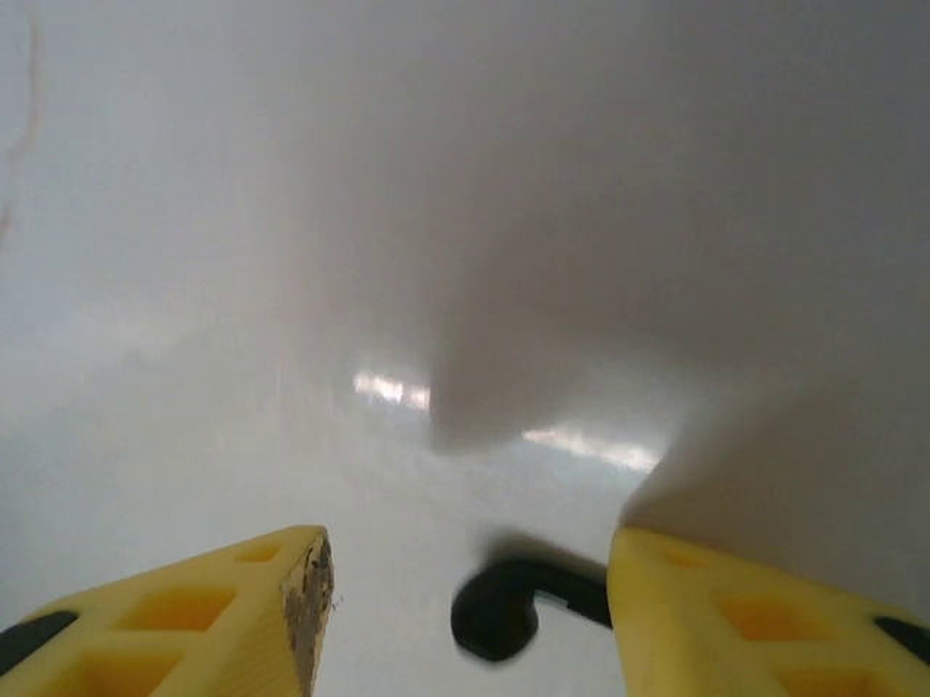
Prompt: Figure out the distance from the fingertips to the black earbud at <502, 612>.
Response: 0.014 metres

